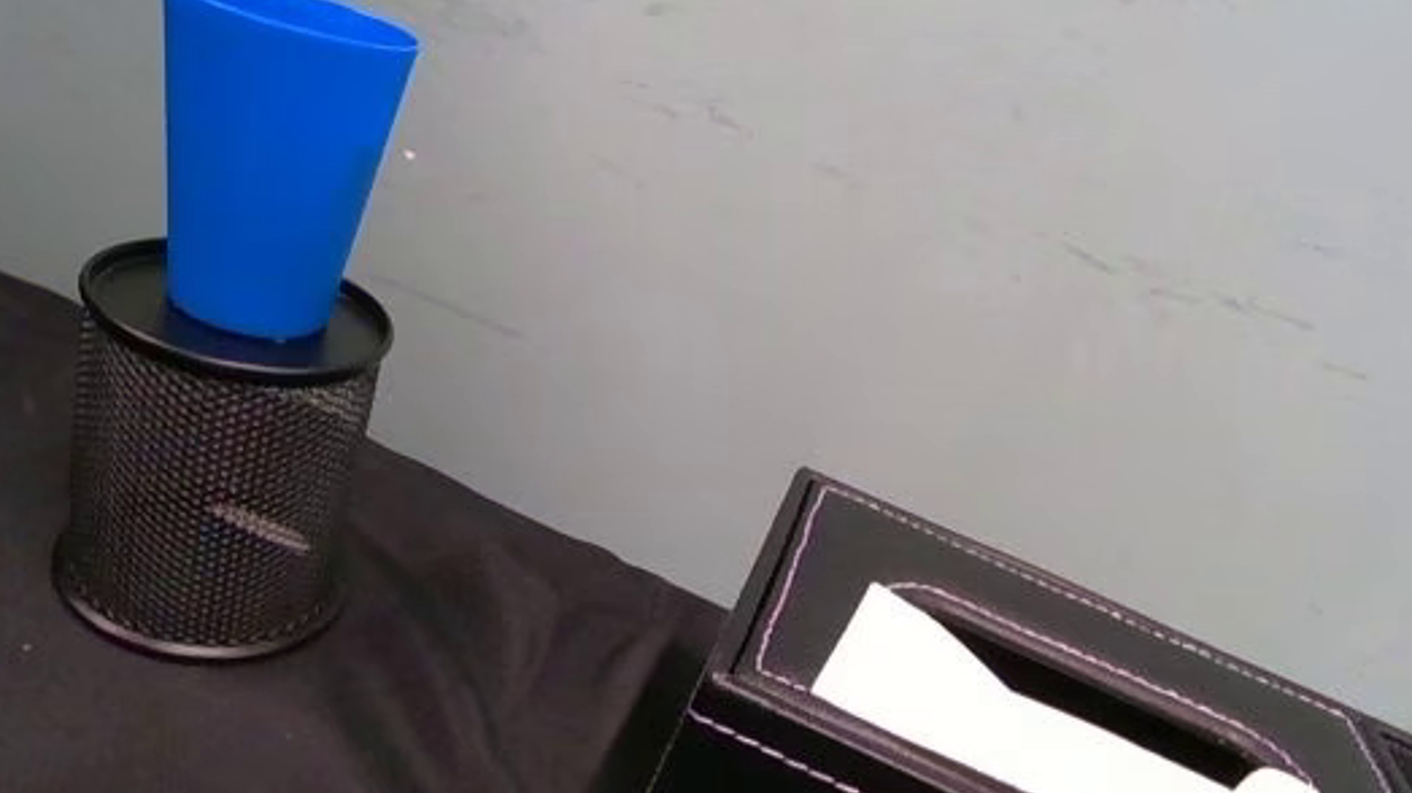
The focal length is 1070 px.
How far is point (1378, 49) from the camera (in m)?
0.54
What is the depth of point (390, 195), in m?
0.73
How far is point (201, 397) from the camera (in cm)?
26.5
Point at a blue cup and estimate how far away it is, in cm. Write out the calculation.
Position in the image: (284, 79)
Opposite edges: (168, 129), (368, 193)
Span in the image = √((368 - 168)² + (193 - 129)²) = 210 px
True span ≈ 5.1 cm
Depth = focal length · true span / span in the image = 1070 · 5.1 / 210 = 26.0 cm
